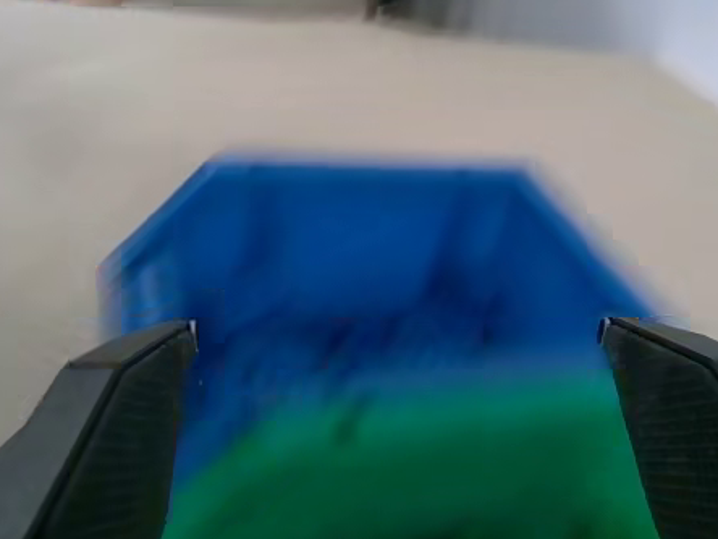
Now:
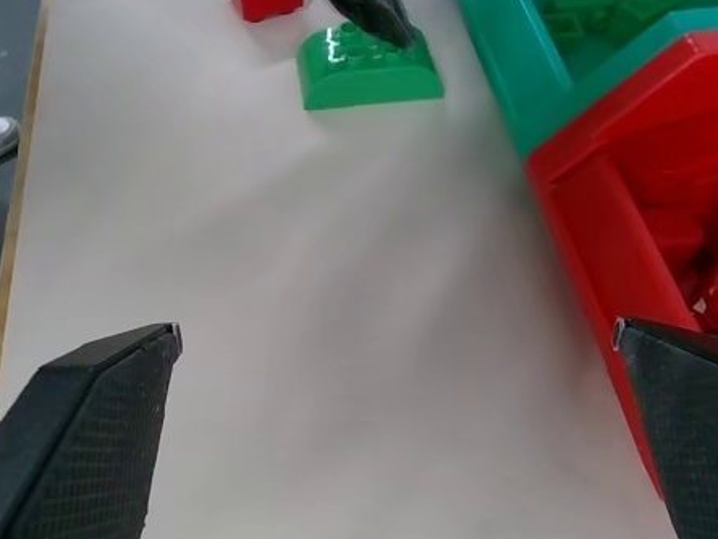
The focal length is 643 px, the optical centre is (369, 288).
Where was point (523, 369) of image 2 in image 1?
out of view
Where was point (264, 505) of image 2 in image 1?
out of view
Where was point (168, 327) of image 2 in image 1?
on the gripper
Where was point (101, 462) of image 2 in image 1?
on the gripper
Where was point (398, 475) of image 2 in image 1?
out of view
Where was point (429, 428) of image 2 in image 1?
out of view
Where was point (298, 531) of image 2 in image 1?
out of view
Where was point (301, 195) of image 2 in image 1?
out of view
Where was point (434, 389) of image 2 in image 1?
out of view
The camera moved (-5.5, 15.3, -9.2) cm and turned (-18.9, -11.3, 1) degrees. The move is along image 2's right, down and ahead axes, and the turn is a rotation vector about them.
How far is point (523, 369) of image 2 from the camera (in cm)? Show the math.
Match in image 1: out of view, so can't triangulate
Depth ≈ 22.0 cm
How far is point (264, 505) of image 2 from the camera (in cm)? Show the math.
Match in image 1: out of view, so can't triangulate
Depth ≈ 19.5 cm
